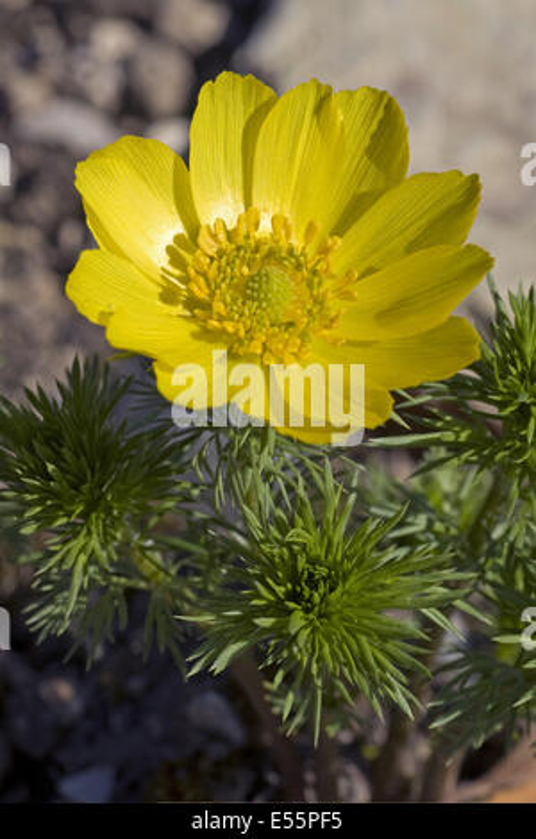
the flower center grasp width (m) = 0.024
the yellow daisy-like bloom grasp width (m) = 0.059
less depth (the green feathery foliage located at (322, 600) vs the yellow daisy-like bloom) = green feathery foliage
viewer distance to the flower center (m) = 0.206
